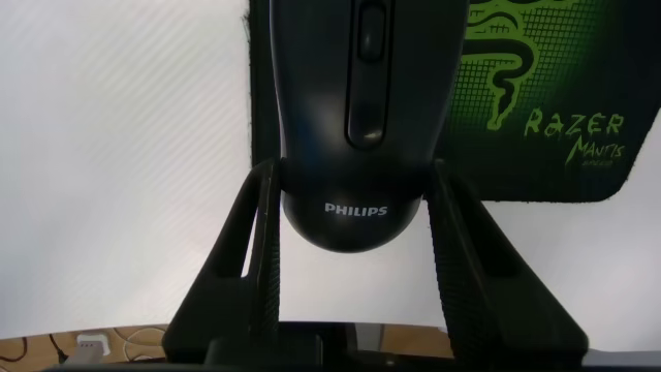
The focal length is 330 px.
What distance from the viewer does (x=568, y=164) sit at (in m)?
0.242

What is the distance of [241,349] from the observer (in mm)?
61

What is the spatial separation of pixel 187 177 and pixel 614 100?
292mm

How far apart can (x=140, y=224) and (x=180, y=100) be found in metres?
0.093

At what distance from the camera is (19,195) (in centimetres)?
21.4

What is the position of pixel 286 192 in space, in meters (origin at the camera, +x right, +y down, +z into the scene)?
(-0.013, 0.003, 0.119)

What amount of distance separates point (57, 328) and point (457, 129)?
335 mm

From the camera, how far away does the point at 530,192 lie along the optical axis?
24.9 cm

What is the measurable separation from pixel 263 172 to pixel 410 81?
5.5cm

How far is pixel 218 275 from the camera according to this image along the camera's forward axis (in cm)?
8.2

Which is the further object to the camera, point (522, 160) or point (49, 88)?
point (522, 160)

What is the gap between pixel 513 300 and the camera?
7.1cm

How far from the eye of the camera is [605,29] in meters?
0.204

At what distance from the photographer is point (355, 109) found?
9.6 cm

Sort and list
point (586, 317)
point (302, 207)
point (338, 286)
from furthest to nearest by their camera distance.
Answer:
point (586, 317)
point (338, 286)
point (302, 207)

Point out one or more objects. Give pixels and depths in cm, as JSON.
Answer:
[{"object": "glossy black mouse", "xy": [355, 93], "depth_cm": 9.5}, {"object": "white table", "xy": [125, 155], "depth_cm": 21.0}]

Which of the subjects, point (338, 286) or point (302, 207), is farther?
point (338, 286)

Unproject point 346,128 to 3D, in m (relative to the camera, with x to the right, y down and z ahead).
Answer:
(0.007, -0.017, 0.099)
